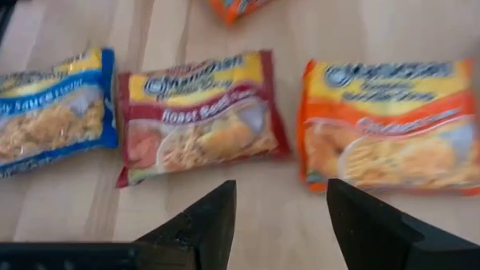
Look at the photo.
In the gripper's forward direction, the gap from the tips to the orange packet located at (x=391, y=136) measures 0.086 meters.
In the gripper's forward direction, the gap from the tips to the yellow-blue noodle packet located at (x=57, y=120) measures 0.112 meters.
Taken left-right from the claw, the orange packet located at (x=391, y=136) is located 0.090 meters to the right.
In the photo, the yellow-blue noodle packet located at (x=57, y=120) is found to the left of the gripper.
